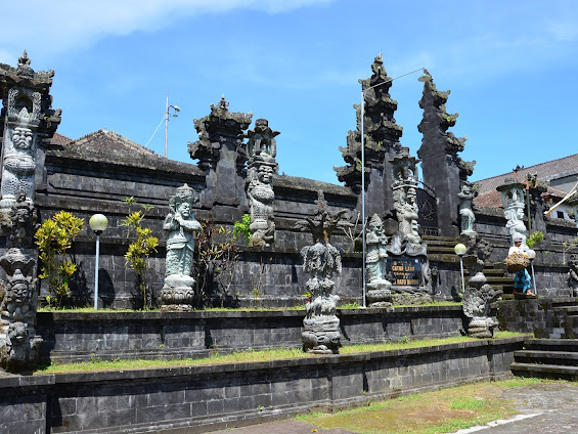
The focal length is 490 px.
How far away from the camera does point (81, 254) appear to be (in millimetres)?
10867

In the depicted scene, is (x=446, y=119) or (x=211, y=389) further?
(x=446, y=119)

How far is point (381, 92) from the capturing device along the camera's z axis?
72.6 ft

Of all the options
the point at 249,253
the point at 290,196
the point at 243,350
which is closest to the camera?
the point at 243,350

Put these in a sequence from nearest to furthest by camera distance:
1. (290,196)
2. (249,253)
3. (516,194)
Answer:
(249,253)
(290,196)
(516,194)

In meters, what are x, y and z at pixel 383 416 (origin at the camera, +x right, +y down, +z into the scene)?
(1.80, 3.81, 9.32)

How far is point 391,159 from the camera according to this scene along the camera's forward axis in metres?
21.6

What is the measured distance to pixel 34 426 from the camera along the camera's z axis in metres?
7.11

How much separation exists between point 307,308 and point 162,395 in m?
3.59

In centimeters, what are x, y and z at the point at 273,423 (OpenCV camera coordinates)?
(-28, 379, 898)

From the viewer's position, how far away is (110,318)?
9036 millimetres

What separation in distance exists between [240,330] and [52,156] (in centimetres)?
884

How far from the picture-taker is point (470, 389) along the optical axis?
1194 cm

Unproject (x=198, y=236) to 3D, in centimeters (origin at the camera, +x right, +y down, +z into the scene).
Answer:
(-216, 48, 1178)

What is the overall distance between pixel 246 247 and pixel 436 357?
548 centimetres

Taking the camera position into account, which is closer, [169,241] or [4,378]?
[4,378]

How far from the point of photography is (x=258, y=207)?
14.6 metres

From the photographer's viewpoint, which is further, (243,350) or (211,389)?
(243,350)

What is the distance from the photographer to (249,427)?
8.75 meters

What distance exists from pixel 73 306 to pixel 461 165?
1948 cm

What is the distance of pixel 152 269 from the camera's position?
1148 centimetres

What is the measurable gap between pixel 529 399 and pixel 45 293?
10.6m

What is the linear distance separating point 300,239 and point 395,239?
321 cm
